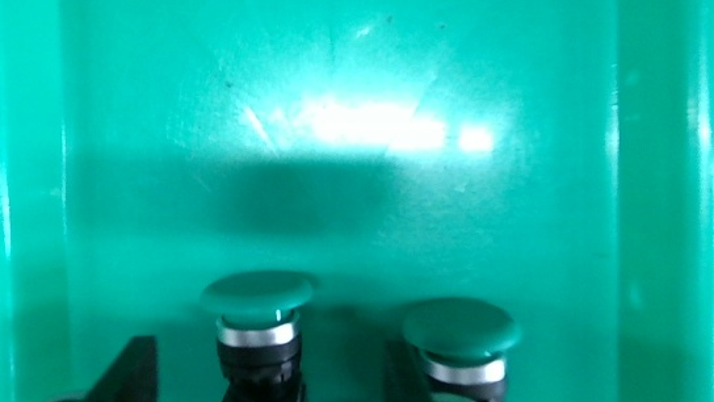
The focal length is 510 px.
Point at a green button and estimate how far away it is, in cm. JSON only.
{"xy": [466, 331], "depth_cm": 17.5}
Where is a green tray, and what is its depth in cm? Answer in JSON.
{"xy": [404, 82], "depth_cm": 19.0}
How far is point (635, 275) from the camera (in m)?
0.18
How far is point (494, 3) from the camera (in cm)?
18.7
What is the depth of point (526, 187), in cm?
18.9
